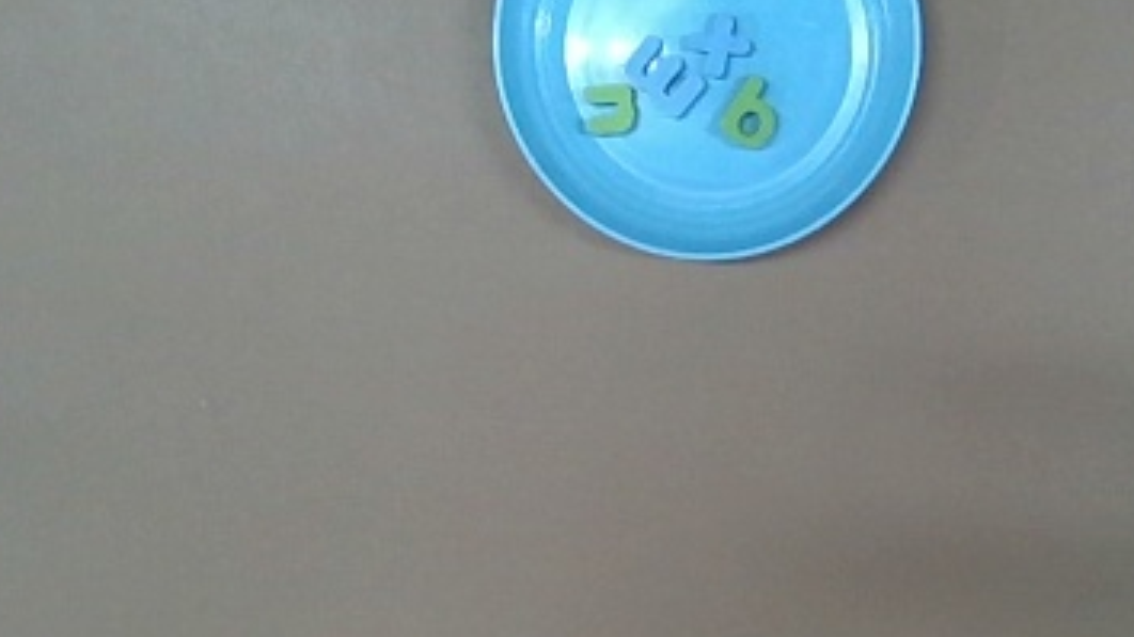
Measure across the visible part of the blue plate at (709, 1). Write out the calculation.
Actual size ~ 20.0 cm
Opposite edges: (494, 40), (920, 40)
Apparent size = 920 - 494 = 426 px
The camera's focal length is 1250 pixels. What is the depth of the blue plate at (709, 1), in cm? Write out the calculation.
Distance from the camera = focal length * actual size / apparent size = 1250 * 20.0 / 426 = 58.7 cm
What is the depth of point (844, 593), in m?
0.649
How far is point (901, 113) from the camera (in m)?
0.586
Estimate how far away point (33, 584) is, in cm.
64.9
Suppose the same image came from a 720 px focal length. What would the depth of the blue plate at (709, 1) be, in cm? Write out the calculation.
Distance from the camera = focal length * actual size / apparent size = 720 * 20.0 / 426 = 33.8 cm
